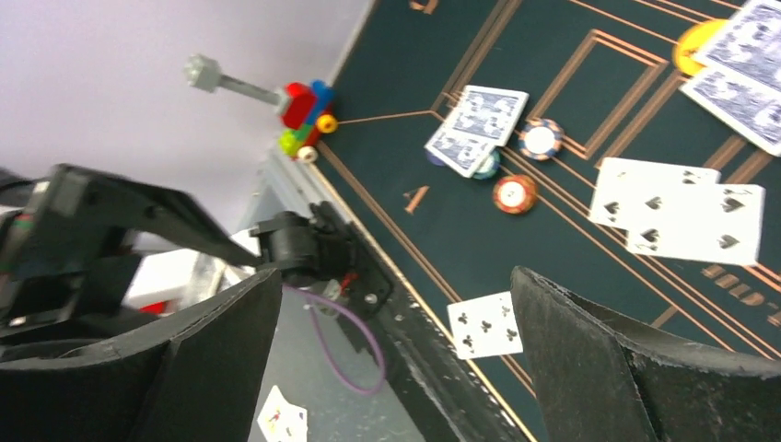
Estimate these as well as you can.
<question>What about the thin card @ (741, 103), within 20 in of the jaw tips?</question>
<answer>Yep.</answer>
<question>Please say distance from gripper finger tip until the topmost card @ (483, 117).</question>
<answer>36.0 cm.</answer>
